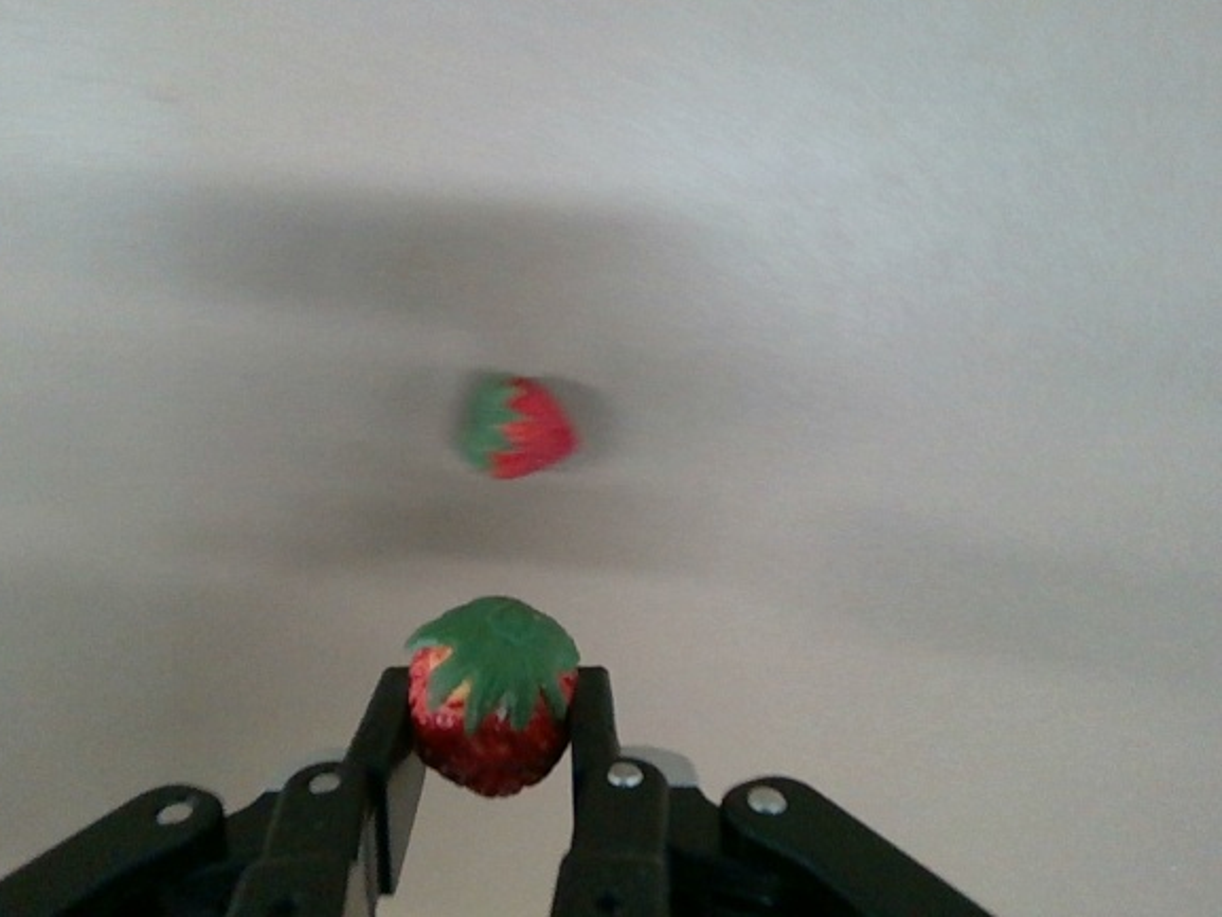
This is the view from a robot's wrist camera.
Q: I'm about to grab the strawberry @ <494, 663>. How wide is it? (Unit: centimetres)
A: 2.7 cm.
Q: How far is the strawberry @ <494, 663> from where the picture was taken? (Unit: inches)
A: 5.3 in.
